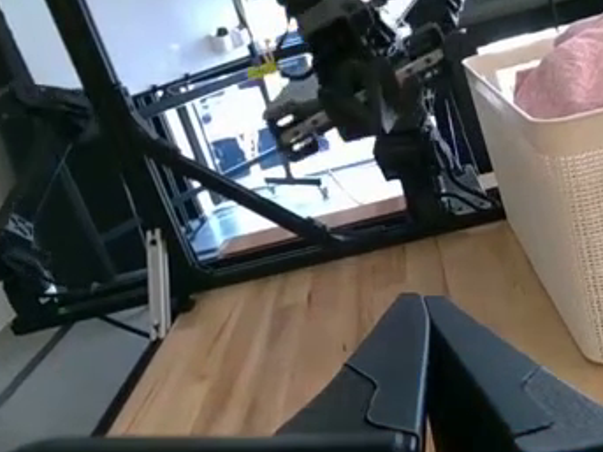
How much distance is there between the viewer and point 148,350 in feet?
2.371

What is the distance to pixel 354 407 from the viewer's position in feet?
0.208

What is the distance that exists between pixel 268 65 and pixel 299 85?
2.952 metres

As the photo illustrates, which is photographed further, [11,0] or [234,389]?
[11,0]

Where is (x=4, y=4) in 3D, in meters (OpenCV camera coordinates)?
(-1.315, -0.991, 2.680)

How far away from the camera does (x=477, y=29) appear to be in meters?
1.160

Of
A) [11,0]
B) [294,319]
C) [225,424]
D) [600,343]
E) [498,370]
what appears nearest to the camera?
[498,370]

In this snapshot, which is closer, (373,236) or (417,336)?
(417,336)

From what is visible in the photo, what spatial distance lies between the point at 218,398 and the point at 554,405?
0.556 m

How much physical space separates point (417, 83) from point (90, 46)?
41.0cm

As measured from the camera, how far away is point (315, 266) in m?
0.797

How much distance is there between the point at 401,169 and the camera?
745mm

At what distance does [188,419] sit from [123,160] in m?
0.369

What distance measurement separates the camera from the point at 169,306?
0.788 meters

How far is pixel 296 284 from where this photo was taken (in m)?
0.764

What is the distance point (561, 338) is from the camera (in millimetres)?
488

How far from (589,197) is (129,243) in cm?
295.9

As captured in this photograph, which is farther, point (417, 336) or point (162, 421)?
point (162, 421)

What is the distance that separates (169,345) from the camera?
723 millimetres

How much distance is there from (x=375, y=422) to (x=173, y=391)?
1.973 feet

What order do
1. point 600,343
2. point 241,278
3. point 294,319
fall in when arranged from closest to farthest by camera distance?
point 600,343 < point 294,319 < point 241,278

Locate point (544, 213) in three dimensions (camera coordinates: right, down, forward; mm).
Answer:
(194, -10, 435)

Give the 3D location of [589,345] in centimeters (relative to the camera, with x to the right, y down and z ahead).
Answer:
(23.4, 9.7, 43.7)
